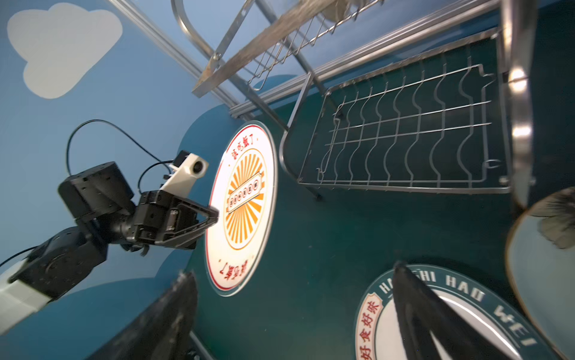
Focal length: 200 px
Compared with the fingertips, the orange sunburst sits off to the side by 56 mm to the left.
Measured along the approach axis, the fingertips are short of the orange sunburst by 132 mm.
